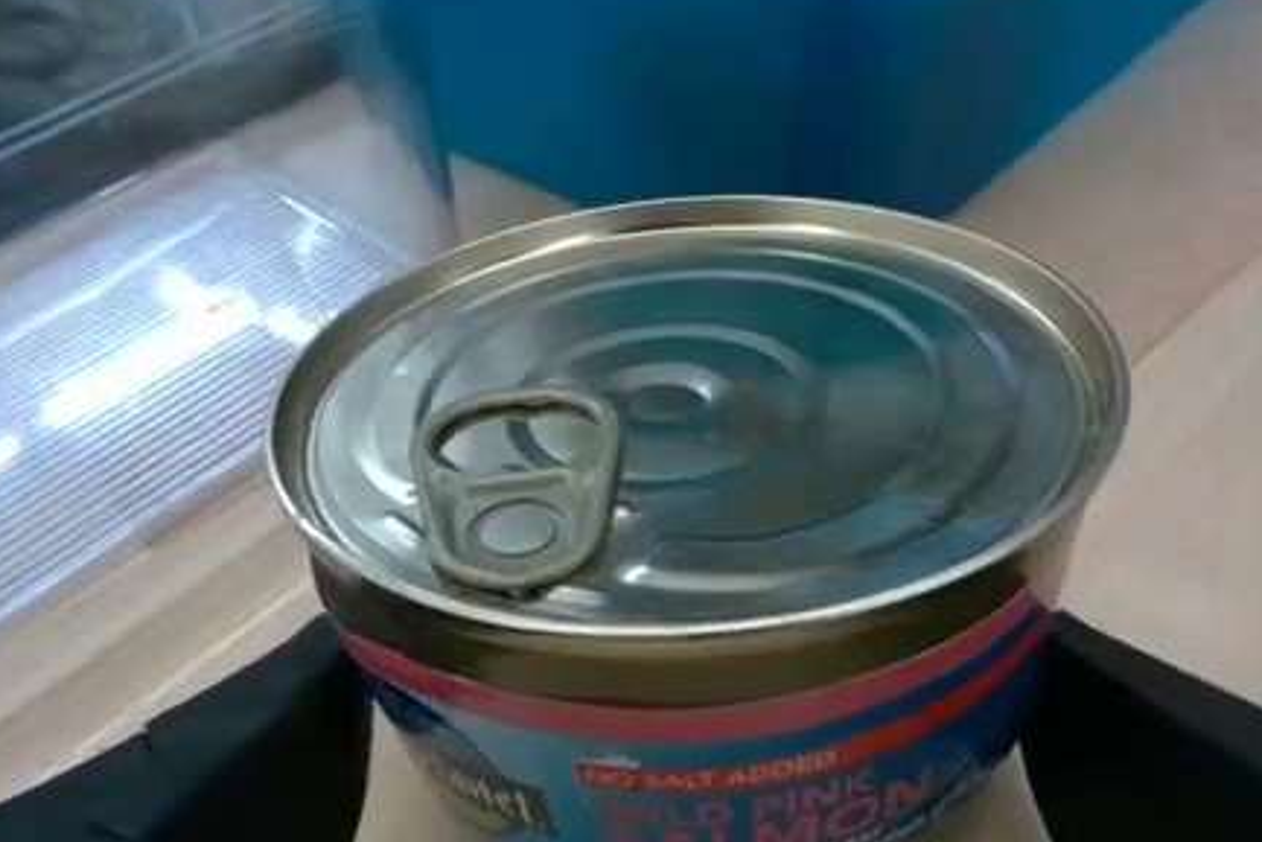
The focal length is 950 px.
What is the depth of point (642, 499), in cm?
9.0
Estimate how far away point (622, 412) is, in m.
0.099
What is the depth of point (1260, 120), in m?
0.202
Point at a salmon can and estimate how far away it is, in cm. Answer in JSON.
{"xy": [703, 514], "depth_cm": 8.7}
